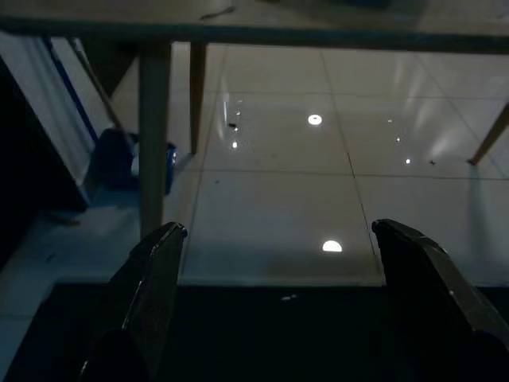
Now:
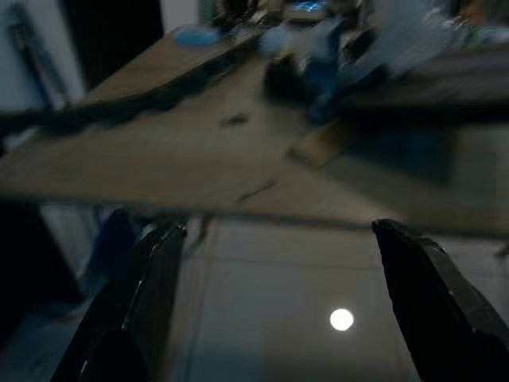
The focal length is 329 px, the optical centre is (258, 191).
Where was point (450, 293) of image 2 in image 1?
on the gripper
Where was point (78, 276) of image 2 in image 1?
[79, 184]
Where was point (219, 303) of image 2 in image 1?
[208, 206]
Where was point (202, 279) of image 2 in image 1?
[193, 188]
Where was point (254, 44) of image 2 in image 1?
out of view
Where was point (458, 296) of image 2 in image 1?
on the gripper
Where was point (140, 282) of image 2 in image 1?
on the gripper
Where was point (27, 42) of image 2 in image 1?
out of view
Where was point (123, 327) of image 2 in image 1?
on the gripper
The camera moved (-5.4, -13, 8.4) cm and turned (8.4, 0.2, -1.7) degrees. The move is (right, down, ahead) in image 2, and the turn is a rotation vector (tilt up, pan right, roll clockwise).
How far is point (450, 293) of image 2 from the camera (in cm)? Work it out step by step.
In image 1: it moves with the camera, so can't triangulate
Estimated depth ≈ 6.9 cm
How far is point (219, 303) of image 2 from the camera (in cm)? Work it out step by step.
In image 1: (208, 206)
Lens distortion: small
Corrected for the turn = (208, 206) rotated by (-8.4, -0.2, 1.7) degrees = (205, 253)
Disparity in y = 253 - 303 = -50 px
Pixels from centre = 253 - 191 = 62 px
Depth = (focal length · move down - pixels from centre · move ahead) / disparity = (329 · (-13) - 62 · 8.4) / (-50) = (-4277 - 520.8) / (-50) = -4797.8 / (-50) = 96.0 cm
